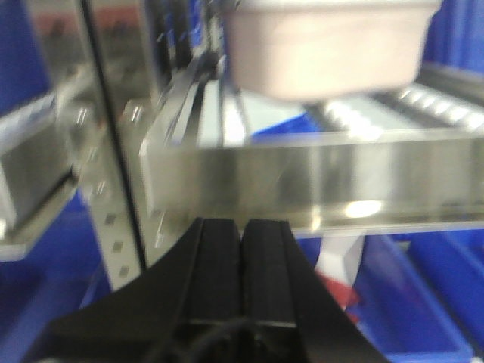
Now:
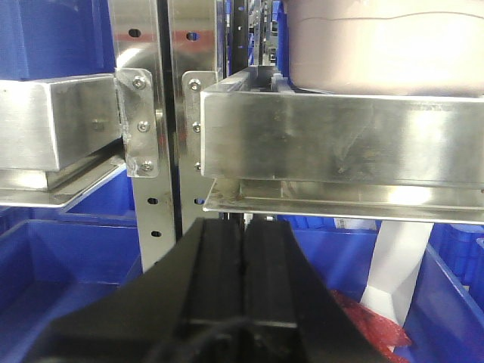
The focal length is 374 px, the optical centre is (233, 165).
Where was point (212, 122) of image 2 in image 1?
[152, 170]
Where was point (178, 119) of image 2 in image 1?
[125, 145]
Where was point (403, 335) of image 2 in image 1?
[354, 293]
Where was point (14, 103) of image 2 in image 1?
out of view
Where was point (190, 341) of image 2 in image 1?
on the gripper
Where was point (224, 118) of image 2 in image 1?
[163, 165]
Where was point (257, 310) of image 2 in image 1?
on the gripper
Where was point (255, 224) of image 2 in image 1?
on the gripper
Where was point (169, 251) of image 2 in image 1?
on the gripper
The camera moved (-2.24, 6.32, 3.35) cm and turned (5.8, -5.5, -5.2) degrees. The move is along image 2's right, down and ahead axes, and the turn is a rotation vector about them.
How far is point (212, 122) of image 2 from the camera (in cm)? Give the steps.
Match in image 1: (152, 170)
Lens distortion: small
With the camera's turn undone = (152, 170) rotated by (-5.8, 5.5, 5.2) degrees = (187, 202)
Disparity in y = 202 - 122 = 80 px
Pixels from centre = 202 - 165 = 37 px
Depth = (focal length * move down - pixels from centre * move ahead) / disparity = (374 * 6.32 - 37 * 3.35) / 80 = (2363.68 - 123.95) / 80 = 2239.73 / 80 = 28.0 cm
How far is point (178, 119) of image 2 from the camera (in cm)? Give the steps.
Match in image 1: (125, 145)
Lens distortion: small
With the camera's turn undone = (125, 145) rotated by (-5.8, 5.5, 5.2) degrees = (164, 175)
Disparity in y = 175 - 119 = 56 px
Pixels from centre = 175 - 165 = 10 px
Depth = (focal length * move down - pixels from centre * move ahead) / disparity = (374 * 6.32 - 10 * 3.35) / 56 = (2363.68 - 33.5) / 56 = 2330.18 / 56 = 41.6 cm
